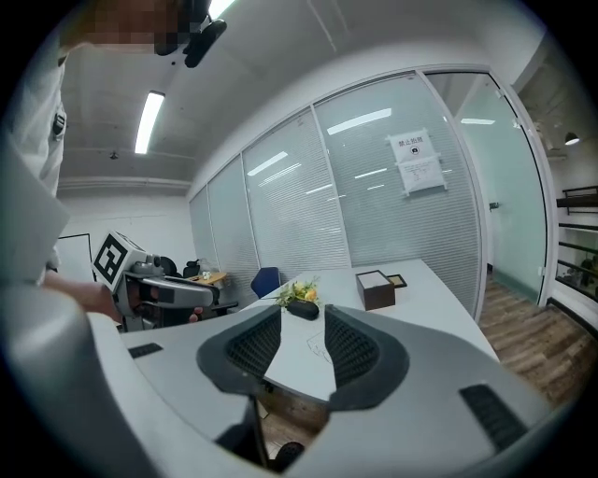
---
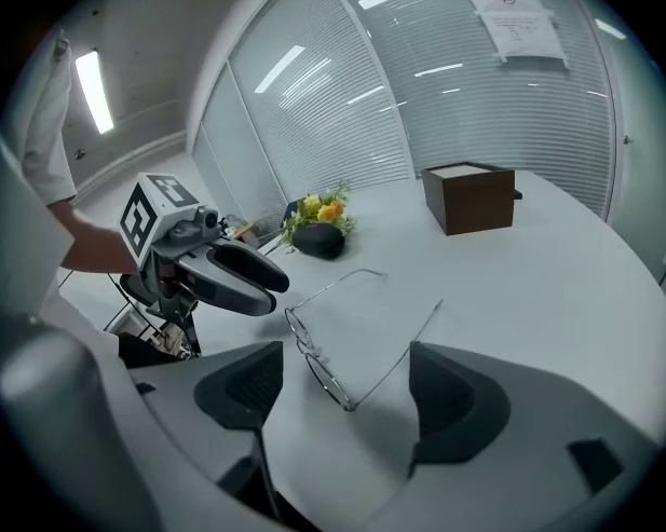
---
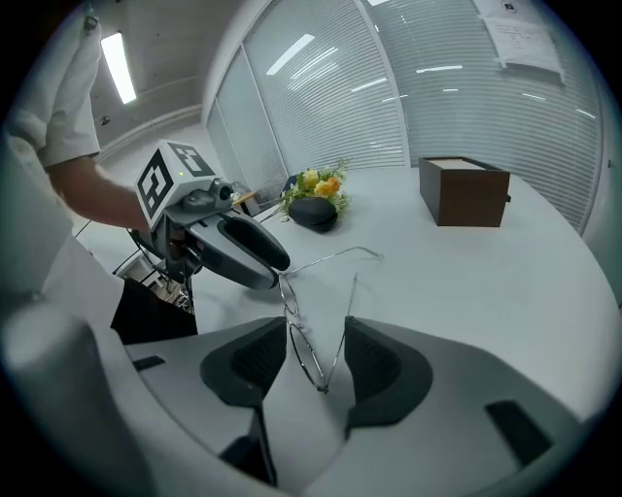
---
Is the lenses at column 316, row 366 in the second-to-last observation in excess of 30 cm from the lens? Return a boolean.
false
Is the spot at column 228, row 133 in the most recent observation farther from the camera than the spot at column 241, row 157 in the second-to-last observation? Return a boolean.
true
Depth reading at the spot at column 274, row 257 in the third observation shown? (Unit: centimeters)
19 cm
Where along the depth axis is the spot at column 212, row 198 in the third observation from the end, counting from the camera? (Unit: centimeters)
221 cm
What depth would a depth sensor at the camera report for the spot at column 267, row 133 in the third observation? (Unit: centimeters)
122 cm
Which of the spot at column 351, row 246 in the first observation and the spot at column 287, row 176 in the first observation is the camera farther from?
the spot at column 287, row 176 in the first observation
